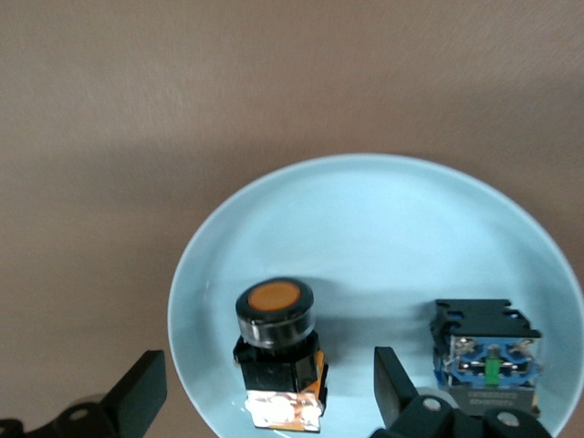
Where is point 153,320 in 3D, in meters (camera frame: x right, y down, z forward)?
(-0.080, 0.055, 0.199)

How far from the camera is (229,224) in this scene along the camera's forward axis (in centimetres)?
16.1

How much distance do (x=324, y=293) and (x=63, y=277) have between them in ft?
0.492

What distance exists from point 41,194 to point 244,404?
159 mm

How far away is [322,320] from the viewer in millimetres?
177

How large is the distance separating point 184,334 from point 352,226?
0.101m

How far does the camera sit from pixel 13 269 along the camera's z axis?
8.09 inches

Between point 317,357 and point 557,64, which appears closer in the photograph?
point 557,64

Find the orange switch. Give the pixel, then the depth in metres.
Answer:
[277, 359], 0.155 metres

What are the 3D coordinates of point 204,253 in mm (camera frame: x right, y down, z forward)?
(-42, 14, 166)

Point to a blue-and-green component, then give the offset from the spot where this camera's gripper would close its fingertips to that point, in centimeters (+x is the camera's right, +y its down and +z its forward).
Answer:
(486,358), offset (8.6, -0.9, -2.5)

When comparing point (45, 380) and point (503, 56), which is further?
point (45, 380)

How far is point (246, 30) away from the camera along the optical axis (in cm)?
14.5

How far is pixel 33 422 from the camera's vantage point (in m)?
0.243

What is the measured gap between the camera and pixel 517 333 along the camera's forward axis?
136mm

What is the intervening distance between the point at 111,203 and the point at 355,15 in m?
0.144

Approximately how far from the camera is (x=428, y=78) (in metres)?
0.138

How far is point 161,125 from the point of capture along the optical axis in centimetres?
16.3

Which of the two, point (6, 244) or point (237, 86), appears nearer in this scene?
point (237, 86)

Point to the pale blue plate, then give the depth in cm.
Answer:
(365, 211), 15.5 cm
